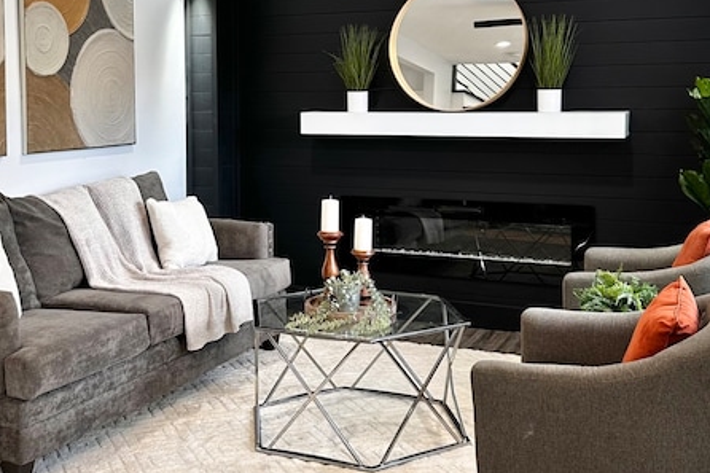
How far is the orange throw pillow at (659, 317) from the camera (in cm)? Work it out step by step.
Endpoints: (622, 359), (699, 313)
Actual size ≈ 24.9 cm
Size in pixels = √((699 - 622)² + (359 - 313)²) = 90 px
Focal length ≈ 980 px
Depth = focal length · actual size / size in pixels = 980 · 24.9 / 90 = 271.1 cm
